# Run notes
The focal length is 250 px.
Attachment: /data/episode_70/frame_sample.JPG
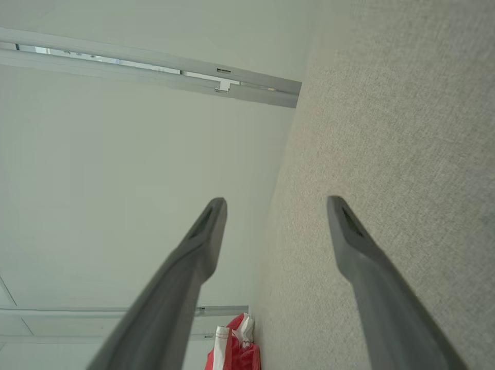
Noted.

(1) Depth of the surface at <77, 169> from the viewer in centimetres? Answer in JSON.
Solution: {"estimate_cm": 76.4}
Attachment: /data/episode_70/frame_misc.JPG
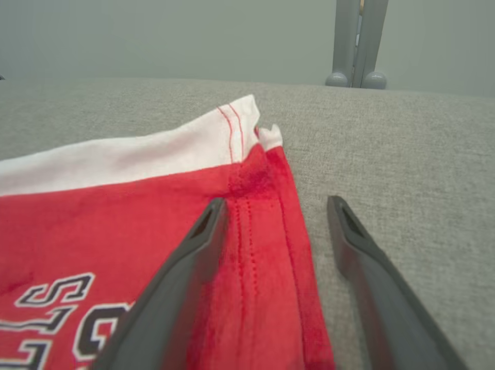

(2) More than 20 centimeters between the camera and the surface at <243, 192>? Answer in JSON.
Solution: {"estimate": false}
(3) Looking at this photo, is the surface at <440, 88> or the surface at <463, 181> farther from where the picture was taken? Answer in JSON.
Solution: {"estimate": "surface at <440, 88>"}
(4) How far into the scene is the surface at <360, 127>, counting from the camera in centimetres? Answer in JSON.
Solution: {"estimate_cm": 15.3}
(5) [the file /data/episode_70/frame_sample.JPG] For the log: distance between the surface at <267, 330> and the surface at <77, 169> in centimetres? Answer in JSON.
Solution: {"estimate_cm": 68.2}
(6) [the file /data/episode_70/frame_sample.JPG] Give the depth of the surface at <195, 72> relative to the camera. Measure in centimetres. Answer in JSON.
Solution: {"estimate_cm": 66.3}
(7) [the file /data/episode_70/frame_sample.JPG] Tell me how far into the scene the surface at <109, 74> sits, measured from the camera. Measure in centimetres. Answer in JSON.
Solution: {"estimate_cm": 63.8}
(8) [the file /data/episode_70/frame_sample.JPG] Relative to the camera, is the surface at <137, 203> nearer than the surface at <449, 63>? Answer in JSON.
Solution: {"estimate": false}
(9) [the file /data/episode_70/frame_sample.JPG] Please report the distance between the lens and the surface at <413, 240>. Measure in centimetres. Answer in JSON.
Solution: {"estimate_cm": 15.1}
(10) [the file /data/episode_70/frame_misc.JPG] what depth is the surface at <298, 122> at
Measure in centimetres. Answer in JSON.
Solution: {"estimate_cm": 16.5}
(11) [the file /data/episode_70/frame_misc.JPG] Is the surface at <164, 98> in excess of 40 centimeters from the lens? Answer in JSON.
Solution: {"estimate": false}
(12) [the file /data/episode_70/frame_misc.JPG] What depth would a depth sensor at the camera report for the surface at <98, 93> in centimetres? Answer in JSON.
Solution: {"estimate_cm": 24.4}
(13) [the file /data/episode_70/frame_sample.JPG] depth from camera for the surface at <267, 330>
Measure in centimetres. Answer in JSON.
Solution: {"estimate_cm": 45.3}
